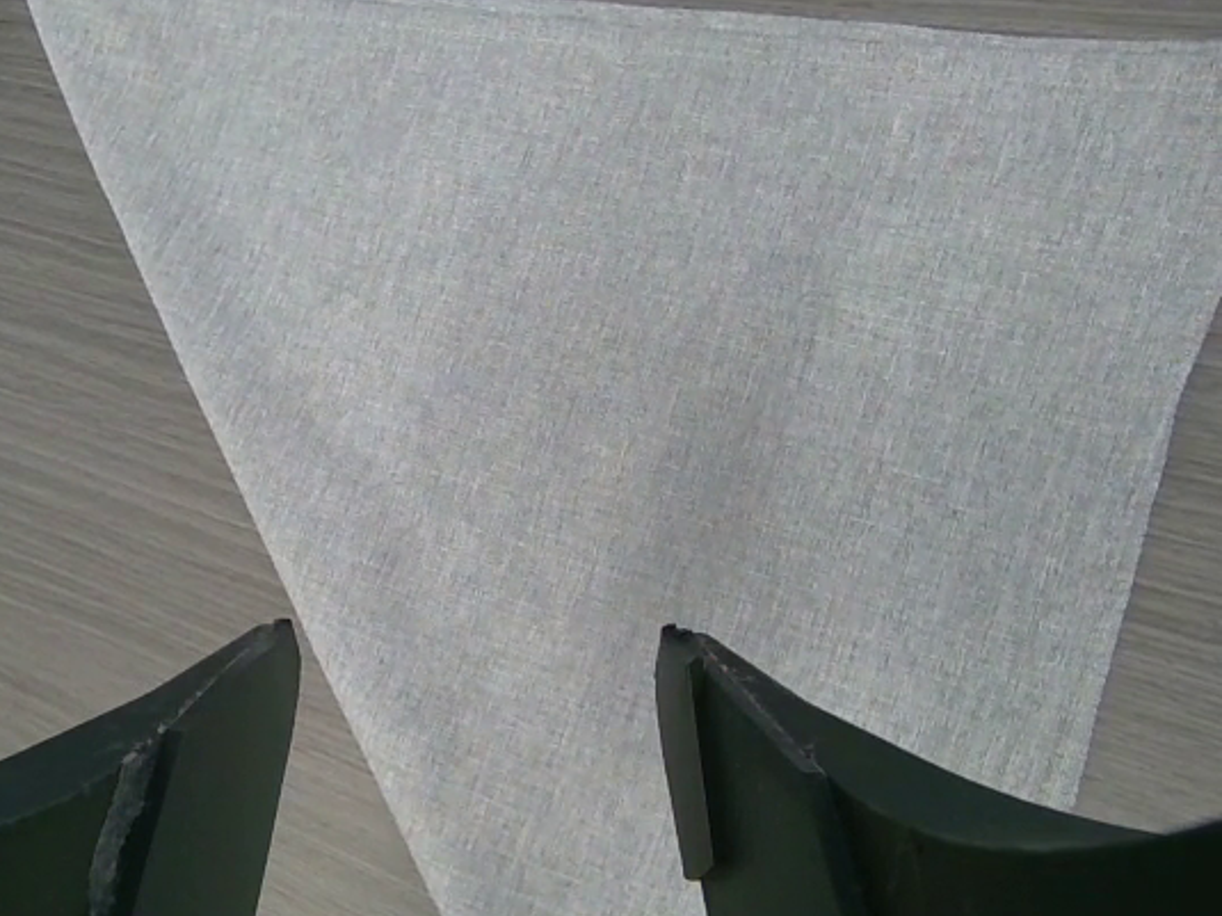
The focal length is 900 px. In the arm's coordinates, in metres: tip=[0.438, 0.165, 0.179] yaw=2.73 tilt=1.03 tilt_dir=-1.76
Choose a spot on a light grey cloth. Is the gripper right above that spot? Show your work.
Light grey cloth: pixel (595, 323)
Where the gripper would land: (649, 650)
Offset right in the picture ≈ -0.016 m
Offset up in the picture ≈ 0.112 m
Picture right, in the arm's axes = (cos(yaw), sin(yaw)) = (cos(2.73), sin(2.73)) = (-0.916, 0.400)
Picture up, in the arm's axes = (-sin(yaw), cos(yaw)) = (-0.400, -0.916)
Move = offset right × picture right + offset up × picture up = -0.016 × (-0.916, 0.400) + 0.112 × (-0.400, -0.916) = (-0.030, -0.109) m
Target = tip + move = (0.438, 0.165) + (-0.030, -0.109) = (0.408, 0.056) m
Distance to move = √((-0.030)² + (-0.109)²) = 0.113 m
Lined up (within 0.02 m)? 0.113 ≥ 0.02, so no
